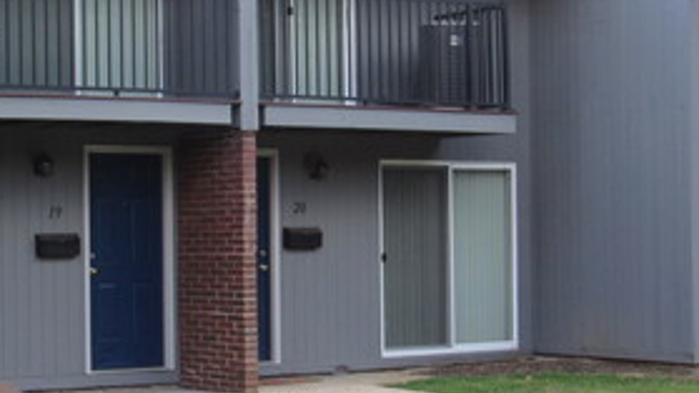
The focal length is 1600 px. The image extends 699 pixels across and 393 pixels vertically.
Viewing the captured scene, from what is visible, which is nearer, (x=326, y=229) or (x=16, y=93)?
(x=16, y=93)

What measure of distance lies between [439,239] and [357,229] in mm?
1074

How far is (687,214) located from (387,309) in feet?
10.5

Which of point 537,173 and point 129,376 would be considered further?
point 537,173

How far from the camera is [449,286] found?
55.7 ft

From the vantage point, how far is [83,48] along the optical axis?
1428 cm

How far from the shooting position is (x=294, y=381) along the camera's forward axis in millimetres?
15536

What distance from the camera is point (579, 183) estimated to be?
56.2 ft

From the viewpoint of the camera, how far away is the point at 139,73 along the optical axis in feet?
47.8

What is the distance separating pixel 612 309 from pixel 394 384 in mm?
2940

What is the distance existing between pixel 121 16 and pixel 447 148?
438 centimetres

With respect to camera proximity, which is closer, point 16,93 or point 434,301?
point 16,93

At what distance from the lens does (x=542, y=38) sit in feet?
57.9

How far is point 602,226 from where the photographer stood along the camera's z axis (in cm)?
1689

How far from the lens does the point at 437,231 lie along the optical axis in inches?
666

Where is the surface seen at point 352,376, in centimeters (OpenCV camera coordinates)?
(2, 180, 1594)

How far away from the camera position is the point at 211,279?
568 inches

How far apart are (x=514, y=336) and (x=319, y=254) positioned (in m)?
2.66

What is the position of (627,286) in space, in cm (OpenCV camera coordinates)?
(289, 94, 1669)

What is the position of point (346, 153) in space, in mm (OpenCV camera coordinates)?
(-27, -435, 16314)

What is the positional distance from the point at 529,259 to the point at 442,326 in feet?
4.45
